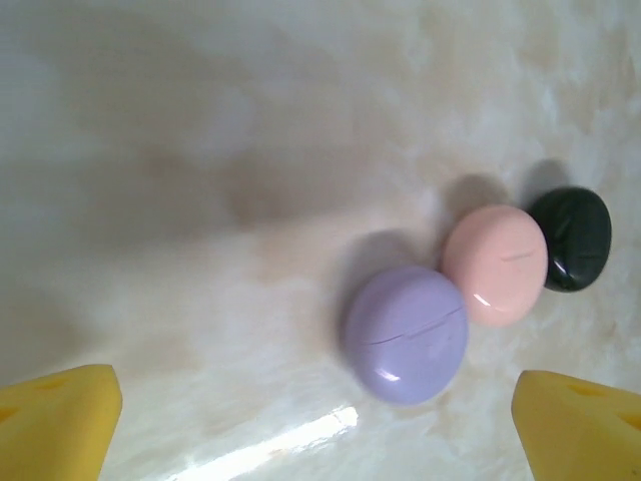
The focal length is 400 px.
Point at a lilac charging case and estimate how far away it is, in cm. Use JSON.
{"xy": [406, 325], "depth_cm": 13.0}
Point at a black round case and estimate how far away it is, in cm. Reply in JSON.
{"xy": [571, 214], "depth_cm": 17.0}
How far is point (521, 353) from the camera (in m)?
0.192
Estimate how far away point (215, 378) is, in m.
0.122
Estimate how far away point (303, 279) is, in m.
0.133
